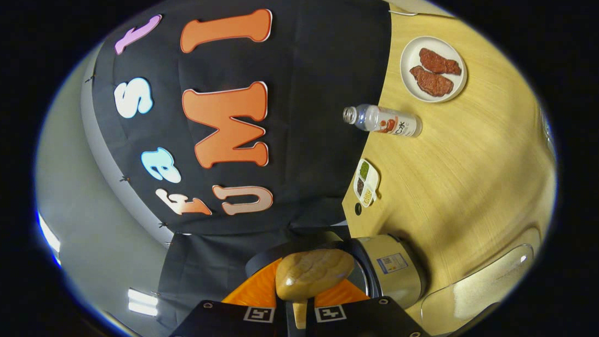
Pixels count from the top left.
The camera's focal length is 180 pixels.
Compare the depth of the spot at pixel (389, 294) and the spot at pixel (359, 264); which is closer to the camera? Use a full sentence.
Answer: The spot at pixel (389, 294) and the spot at pixel (359, 264) differ in depth, and the closer of them is the spot at pixel (389, 294).
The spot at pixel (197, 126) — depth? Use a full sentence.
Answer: The spot at pixel (197, 126) appears at a camera distance of 54.6 centimeters.
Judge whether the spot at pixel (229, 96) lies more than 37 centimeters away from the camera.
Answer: yes
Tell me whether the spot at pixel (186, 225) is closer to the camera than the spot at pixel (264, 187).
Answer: no
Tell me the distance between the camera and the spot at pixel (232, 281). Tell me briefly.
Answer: The depth of the spot at pixel (232, 281) is 81.5 centimeters.
